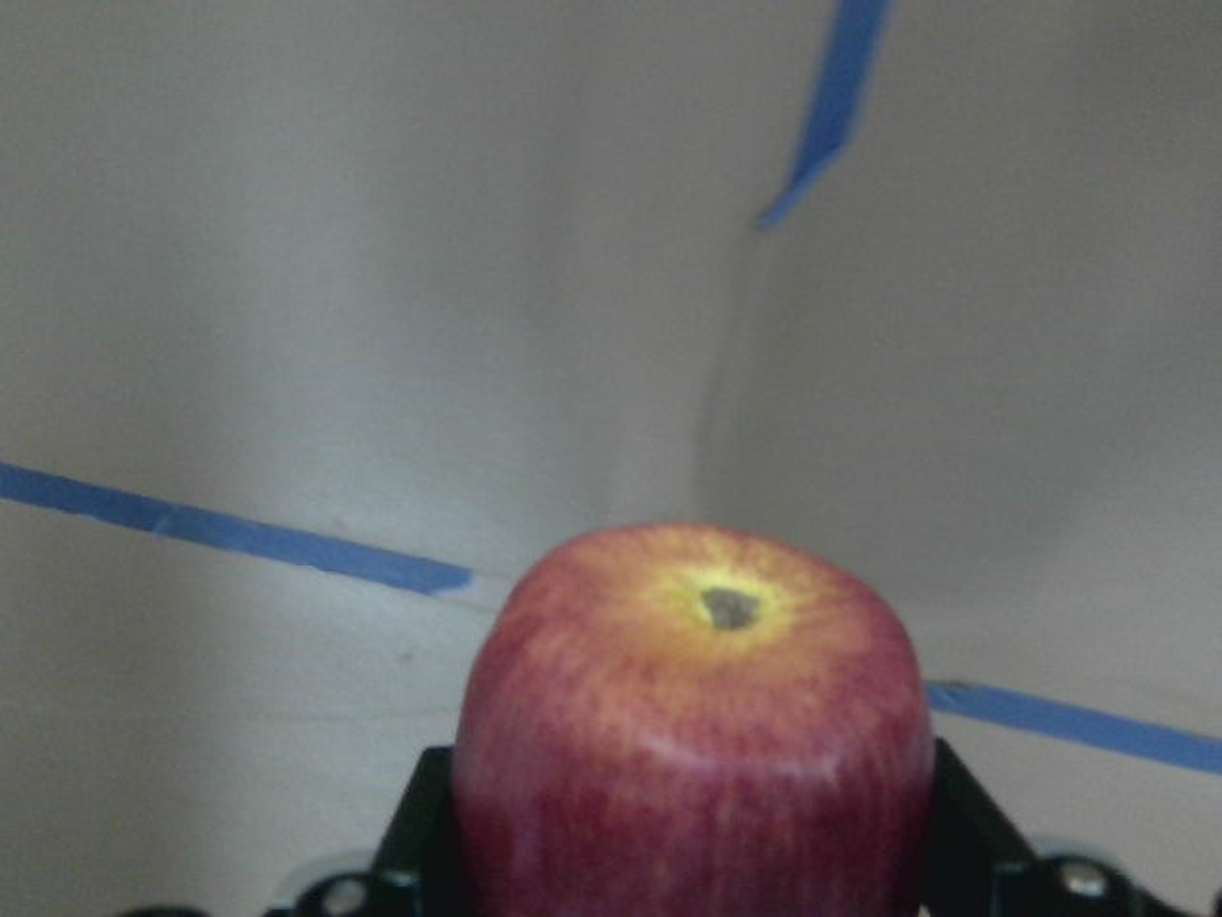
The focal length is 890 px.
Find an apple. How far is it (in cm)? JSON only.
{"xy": [694, 736], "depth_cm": 14.8}
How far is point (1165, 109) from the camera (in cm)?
16.9
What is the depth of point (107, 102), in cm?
19.6
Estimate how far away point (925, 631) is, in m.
0.210
